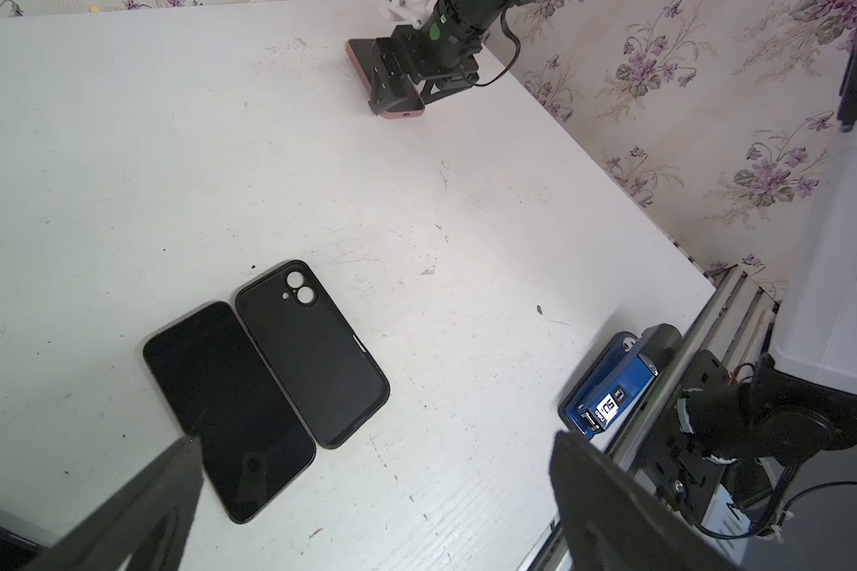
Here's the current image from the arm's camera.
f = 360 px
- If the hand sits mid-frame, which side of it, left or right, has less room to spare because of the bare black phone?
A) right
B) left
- B)
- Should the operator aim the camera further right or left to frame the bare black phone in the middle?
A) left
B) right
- A)
